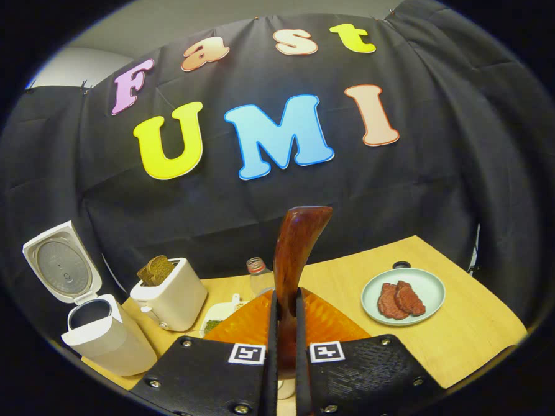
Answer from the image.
Looking at the wooden spoon at [293, 271] and the toaster at [168, 298], the camera sits closer to the wooden spoon.
The camera sees the plate at [430, 292] at a depth of 310 millimetres.
From where the picture was taken, the spot at [254, 245] is about 745 millimetres away.
Measured from the camera, the spot at [240, 94] is 637 millimetres away.
The camera sees the spot at [253, 77] at a depth of 622 millimetres.
The range from the camera to the spot at [429, 186] is 649 millimetres.
The spot at [246, 81] is at a depth of 626 millimetres.
